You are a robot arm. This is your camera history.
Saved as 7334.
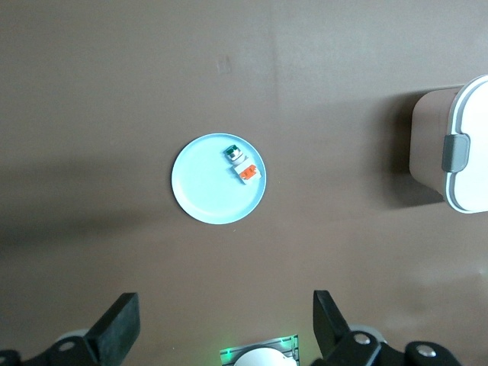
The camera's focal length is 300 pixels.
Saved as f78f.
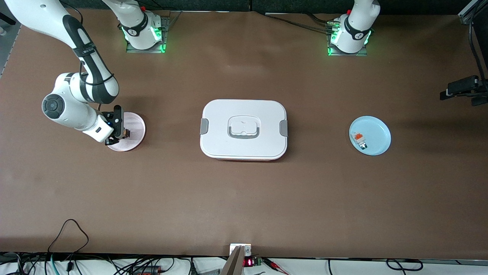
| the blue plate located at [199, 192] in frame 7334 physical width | 7.4 inches |
